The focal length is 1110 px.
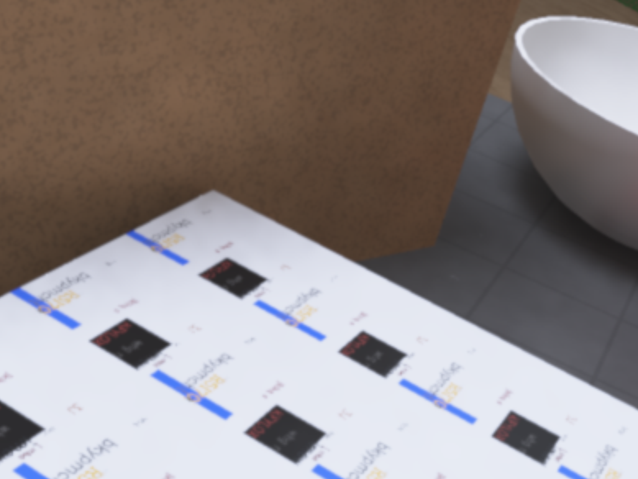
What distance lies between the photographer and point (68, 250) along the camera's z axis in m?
0.379

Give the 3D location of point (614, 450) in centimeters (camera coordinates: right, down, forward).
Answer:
(8.6, 6.2, 32.3)

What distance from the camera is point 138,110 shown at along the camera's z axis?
14.39 inches

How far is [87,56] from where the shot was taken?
0.342 meters

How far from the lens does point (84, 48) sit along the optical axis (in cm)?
34.0

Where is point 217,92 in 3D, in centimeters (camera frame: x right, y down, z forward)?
(-3.5, -5.0, 38.2)

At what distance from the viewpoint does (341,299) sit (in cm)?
35.7

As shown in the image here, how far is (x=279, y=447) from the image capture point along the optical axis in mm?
288

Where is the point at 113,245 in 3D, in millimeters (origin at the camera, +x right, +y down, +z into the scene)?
(-64, 2, 351)

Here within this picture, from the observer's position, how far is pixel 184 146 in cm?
38.6

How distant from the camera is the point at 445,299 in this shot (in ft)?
1.556

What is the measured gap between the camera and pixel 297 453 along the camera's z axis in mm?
288
